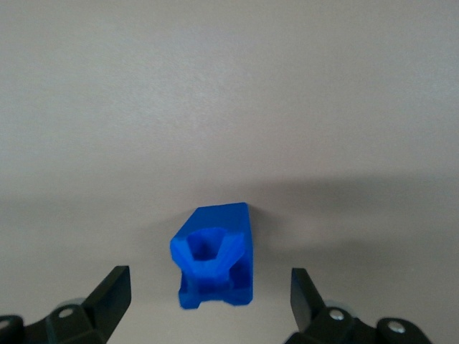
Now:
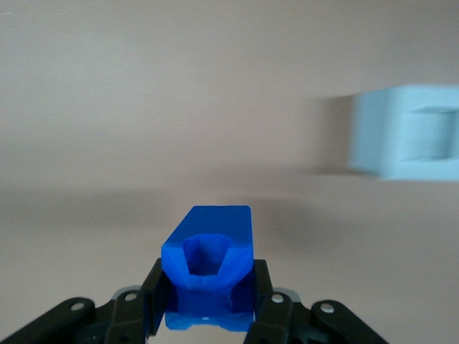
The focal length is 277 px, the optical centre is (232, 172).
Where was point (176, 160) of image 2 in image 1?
[370, 86]
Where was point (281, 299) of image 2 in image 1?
on the gripper
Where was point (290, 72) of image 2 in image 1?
out of view
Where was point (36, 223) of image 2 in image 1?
[173, 211]
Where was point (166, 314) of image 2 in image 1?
on the gripper
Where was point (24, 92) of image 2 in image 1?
[146, 26]
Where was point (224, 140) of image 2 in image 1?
[444, 41]
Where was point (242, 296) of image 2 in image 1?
moved
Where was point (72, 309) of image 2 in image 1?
on the gripper
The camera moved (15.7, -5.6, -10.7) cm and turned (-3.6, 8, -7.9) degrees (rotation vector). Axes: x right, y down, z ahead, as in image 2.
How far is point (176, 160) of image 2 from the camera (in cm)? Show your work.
Match in image 1: (370, 86)
Lens distortion: small
Corrected for the turn = (370, 86) rotated by (3.6, -8, 7.9) degrees = (338, 89)
Shift in x = 338 - 176 = 162 px
Pixels from centre = 338 - 232 = 106 px
Depth = (focal length × move right - pixels from centre × move ahead) / shift = (277 × 15.7 - 106 × (-10.7)) / 162 = (4348.9 - (-1134.2)) / 162 = 5483.1 / 162 = 33.8 cm
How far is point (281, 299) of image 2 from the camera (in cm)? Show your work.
Match in image 1: it moves with the camera, so can't triangulate
Depth ≈ 10.6 cm
